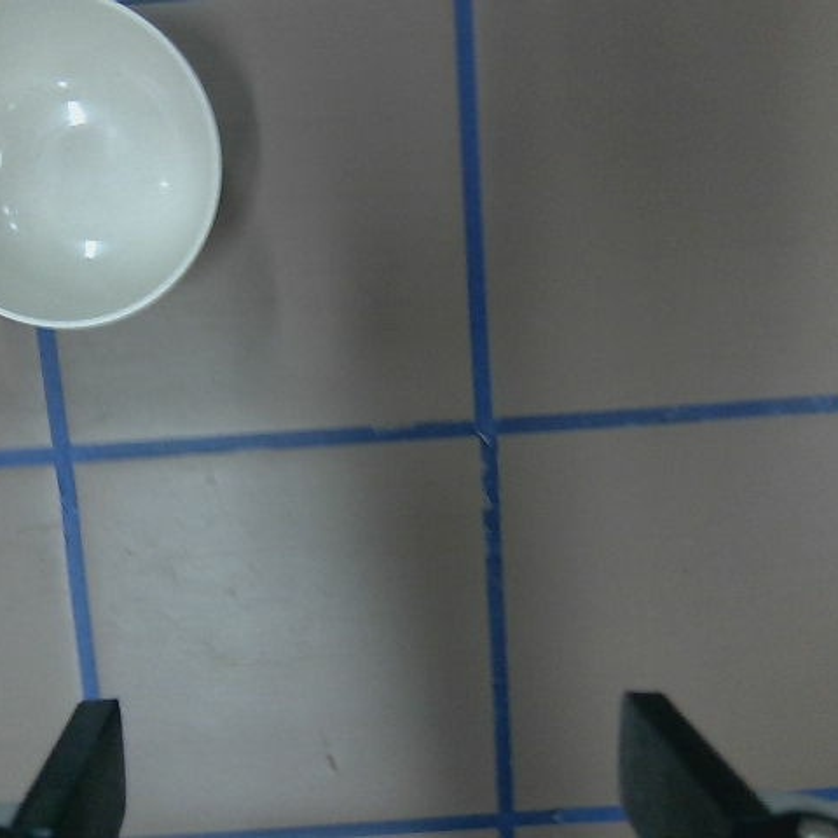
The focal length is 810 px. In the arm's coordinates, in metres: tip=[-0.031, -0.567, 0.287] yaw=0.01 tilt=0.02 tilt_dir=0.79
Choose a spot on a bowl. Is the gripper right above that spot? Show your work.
Bowl: at (56, 147)
Going straight down, the gripper lands at: (320, 471)
Gap right in the image ~ -0.138 m
Gap up in the image ~ 0.181 m
Image right, in the arm's axes = (cos(yaw), sin(yaw)) = (cos(0.01), sin(0.01)) = (1.000, 0.010)
Image up, in the arm's axes = (-sin(yaw), cos(yaw)) = (-0.010, 1.000)
Move = gap right * image right + gap up * image up = -0.138 * (1.000, 0.010) + 0.181 * (-0.010, 1.000) = (-0.140, 0.180) m
Goal = tip + move = (-0.031, -0.567) + (-0.140, 0.180) = (-0.171, -0.387) m
Distance to move = sqrt((-0.140)**2 + 0.180**2) = 0.228 m
Lined up (within 0.02 m)? 0.228 >= 0.02, so no
